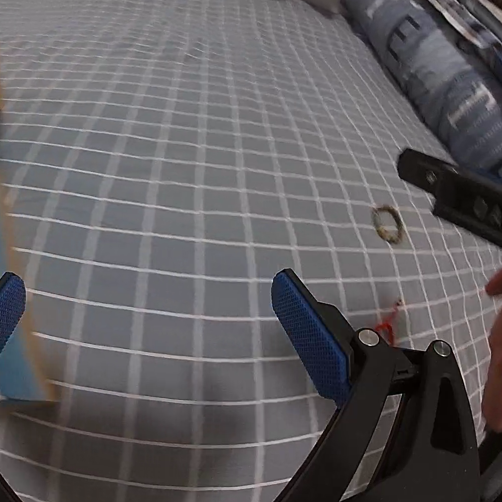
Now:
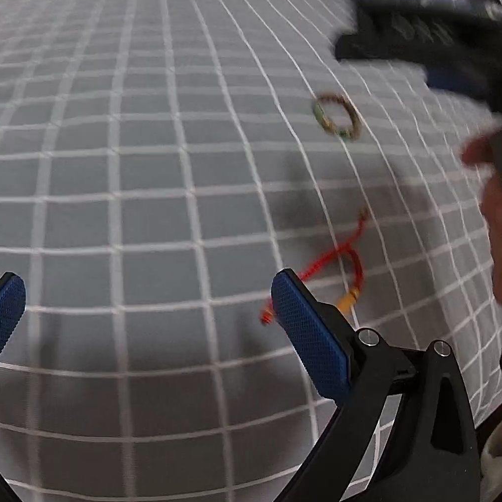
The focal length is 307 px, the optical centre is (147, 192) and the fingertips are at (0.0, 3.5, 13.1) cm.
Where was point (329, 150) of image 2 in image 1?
[381, 252]
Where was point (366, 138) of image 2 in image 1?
[406, 242]
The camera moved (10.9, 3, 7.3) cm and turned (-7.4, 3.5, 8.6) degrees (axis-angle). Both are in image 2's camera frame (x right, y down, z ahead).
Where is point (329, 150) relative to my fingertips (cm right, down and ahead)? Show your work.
Same point in image 1: (381, 252)
Lens distortion: too large to triangulate
Depth by eye ~ 23.1 cm
Right of the camera ~ 15.8 cm
Down from the camera ~ -3.6 cm
From the fingertips = (right, down, depth) - fingertips = (15.8, -3.6, 23.1) - (0.0, 3.5, 13.1) = (15.8, -7.1, 10.0) cm
Between the fingers? no
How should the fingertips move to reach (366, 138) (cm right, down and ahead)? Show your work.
Same point in image 1: (406, 242)
Lens distortion: too large to triangulate
Depth by eye ~ 24.2 cm
Right of the camera ~ 21.5 cm
Down from the camera ~ -5.3 cm
From the fingertips = (right, down, depth) - fingertips = (21.5, -5.3, 24.2) - (0.0, 3.5, 13.1) = (21.5, -8.8, 11.1) cm
Between the fingers? no
